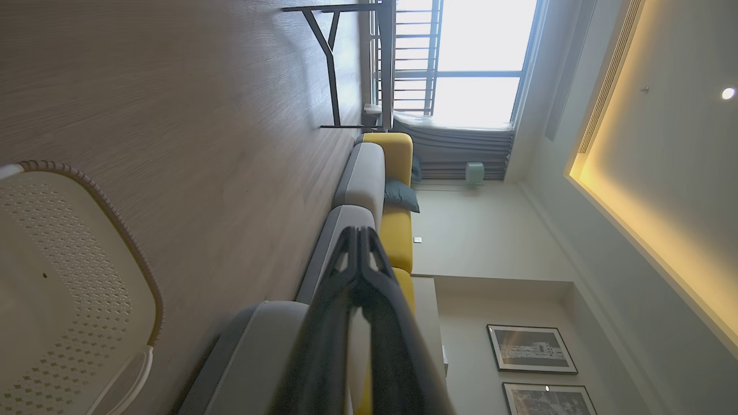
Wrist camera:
(1) What distance separates the spot at (x=388, y=214) from the basket near (x=87, y=189)?
Solution: ~240 cm.
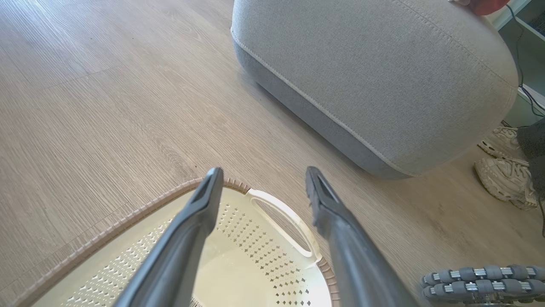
(2) What distance separates the basket near (x=232, y=184) from the spot at (x=46, y=109)?
Solution: ~41 cm.
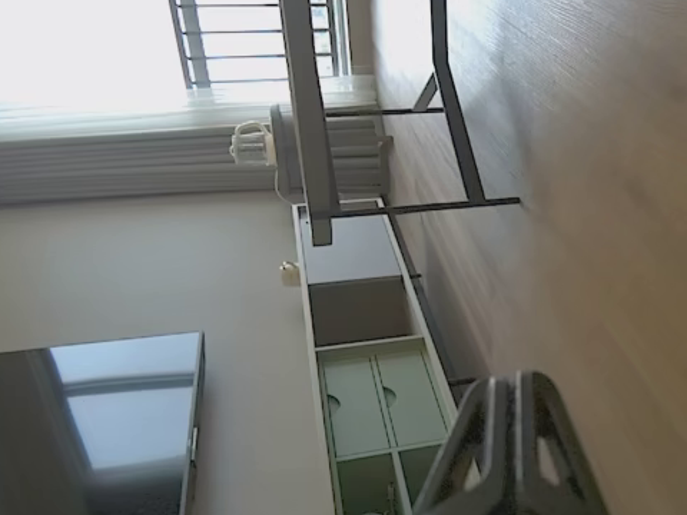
(3) What distance separates the wall screen near (x=37, y=498) from the low cabinet near (x=357, y=381)?
Solution: ~79 cm.
